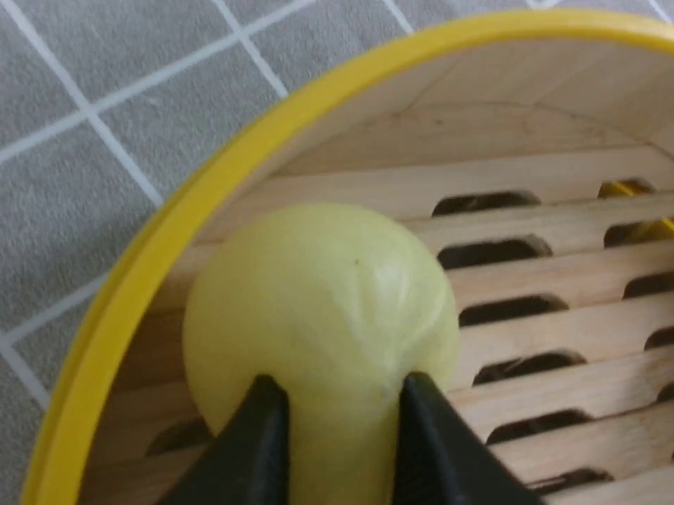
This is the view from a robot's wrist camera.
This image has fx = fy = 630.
**camera to the surface at (331, 283) distance pls
[centimeters] Number only.**
10

**Roughly how far is the surface at (331, 283) from the surface at (252, 44) in the actual scene in centimeters? Number only.**
9

**In terms of depth, which comes first from the camera: the surface at (252, 44) or the surface at (294, 229)?**
surface at (294, 229)

**Work out how far the surface at (655, 51) is from the camera's viewpoint. [centimeters] Number only.**
14

**Is the gap between the camera and the surface at (384, 202) smaller than 11 cm? Answer yes or no.**
No.

